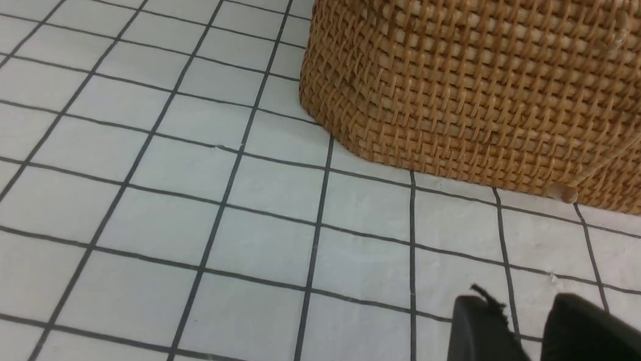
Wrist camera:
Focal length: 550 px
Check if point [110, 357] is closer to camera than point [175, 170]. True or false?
True
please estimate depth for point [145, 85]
0.31 metres
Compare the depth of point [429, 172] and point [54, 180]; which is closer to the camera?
Point [54, 180]
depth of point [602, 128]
0.28 metres
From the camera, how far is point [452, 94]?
0.27 metres
